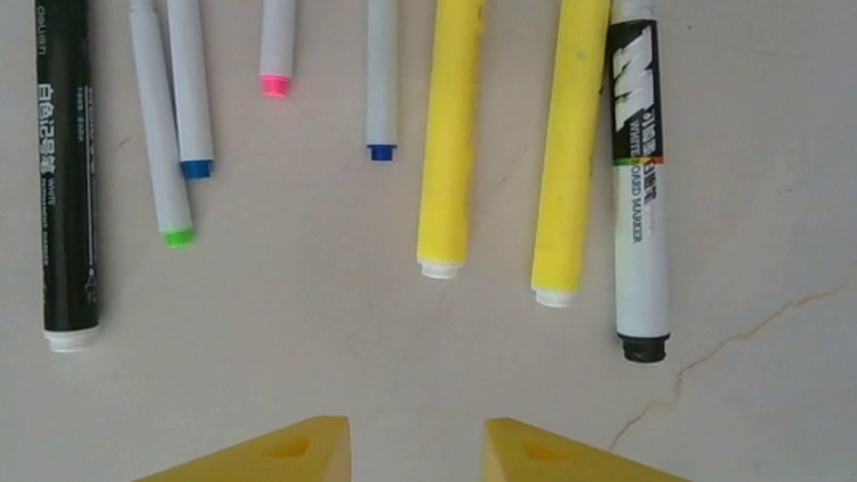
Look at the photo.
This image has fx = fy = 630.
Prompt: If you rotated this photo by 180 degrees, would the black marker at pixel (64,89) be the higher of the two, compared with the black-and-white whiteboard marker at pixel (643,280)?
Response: no

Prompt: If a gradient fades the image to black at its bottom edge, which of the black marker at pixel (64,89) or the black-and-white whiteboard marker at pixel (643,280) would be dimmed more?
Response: the black-and-white whiteboard marker

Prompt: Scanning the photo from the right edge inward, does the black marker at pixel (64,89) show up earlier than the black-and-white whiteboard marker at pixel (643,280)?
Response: no

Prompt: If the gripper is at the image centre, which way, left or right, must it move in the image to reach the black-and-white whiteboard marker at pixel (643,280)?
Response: right

